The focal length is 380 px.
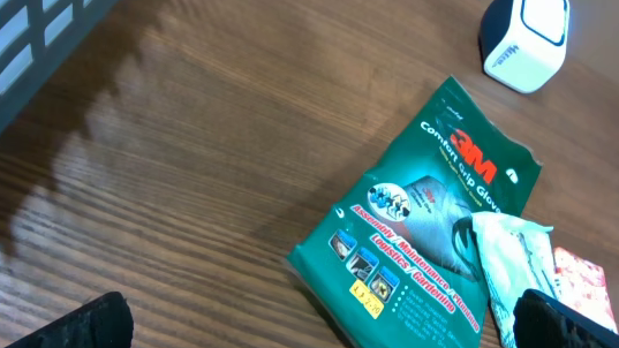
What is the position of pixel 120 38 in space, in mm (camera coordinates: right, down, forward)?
(-137, -98, 276)

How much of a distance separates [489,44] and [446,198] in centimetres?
28.5

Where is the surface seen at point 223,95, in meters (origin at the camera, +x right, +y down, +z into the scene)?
(-0.065, -0.060, 0.288)

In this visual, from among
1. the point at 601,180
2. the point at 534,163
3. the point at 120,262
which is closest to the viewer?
the point at 120,262

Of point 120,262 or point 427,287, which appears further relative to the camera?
point 427,287

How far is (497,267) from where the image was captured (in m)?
0.275

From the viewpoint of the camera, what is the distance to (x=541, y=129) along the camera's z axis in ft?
1.501

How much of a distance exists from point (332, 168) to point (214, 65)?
4.87 inches

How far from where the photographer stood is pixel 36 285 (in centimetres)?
18.5

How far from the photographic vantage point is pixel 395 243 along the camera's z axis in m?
0.239

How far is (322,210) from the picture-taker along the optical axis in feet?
0.887

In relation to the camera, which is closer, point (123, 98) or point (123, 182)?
point (123, 182)

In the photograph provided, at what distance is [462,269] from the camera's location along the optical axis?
0.256 m

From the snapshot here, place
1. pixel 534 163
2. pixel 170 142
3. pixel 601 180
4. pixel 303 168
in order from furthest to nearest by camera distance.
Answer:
pixel 601 180 > pixel 534 163 > pixel 303 168 > pixel 170 142

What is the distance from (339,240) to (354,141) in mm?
116

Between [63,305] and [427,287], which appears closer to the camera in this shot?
[63,305]

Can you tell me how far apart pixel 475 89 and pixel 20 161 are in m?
0.438

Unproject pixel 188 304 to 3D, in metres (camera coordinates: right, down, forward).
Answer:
(-0.066, 0.072, 0.206)

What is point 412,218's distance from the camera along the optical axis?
10.09 inches

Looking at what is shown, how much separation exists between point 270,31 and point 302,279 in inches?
9.21

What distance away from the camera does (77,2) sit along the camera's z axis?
0.700 ft

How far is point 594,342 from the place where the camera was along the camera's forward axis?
0.218 feet

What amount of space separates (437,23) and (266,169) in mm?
354
